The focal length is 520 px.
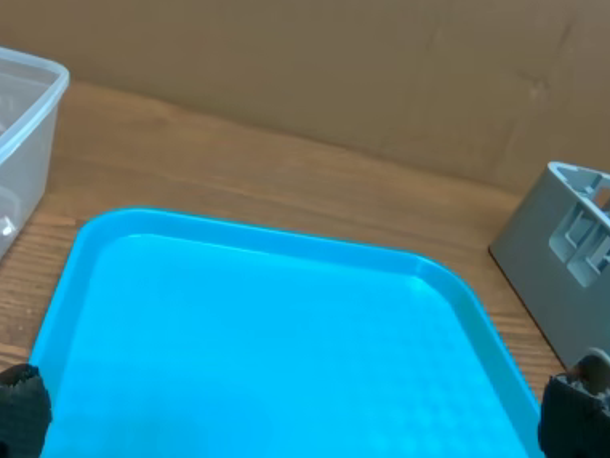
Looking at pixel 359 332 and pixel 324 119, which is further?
pixel 324 119

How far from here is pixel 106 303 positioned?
318mm

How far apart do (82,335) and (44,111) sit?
0.424ft

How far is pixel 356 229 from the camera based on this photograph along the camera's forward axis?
485 mm

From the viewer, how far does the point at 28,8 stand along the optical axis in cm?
52.8

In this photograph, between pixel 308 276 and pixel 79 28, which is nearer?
pixel 308 276

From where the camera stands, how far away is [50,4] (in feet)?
1.727

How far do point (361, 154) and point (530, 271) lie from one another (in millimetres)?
248

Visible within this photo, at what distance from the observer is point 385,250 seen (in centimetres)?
43.4

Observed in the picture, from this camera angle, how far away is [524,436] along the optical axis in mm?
329

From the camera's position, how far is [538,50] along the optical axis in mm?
576

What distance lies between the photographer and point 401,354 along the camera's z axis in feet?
1.179

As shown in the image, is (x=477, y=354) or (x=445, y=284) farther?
(x=445, y=284)

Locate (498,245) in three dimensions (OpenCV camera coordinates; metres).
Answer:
(0.190, 0.016, 0.514)

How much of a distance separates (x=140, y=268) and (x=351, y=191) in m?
0.258

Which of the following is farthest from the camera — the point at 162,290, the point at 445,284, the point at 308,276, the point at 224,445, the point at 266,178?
the point at 266,178

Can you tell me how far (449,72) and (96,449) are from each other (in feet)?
1.687

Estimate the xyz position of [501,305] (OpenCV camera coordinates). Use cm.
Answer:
(17.0, 6.5, 45.3)

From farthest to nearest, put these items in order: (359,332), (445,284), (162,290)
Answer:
(445,284)
(359,332)
(162,290)

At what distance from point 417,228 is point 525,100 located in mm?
229

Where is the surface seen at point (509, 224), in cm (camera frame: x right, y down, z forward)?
(19.8, -0.4, 50.5)

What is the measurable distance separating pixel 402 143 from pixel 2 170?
473 millimetres

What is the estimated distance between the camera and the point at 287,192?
0.504 metres
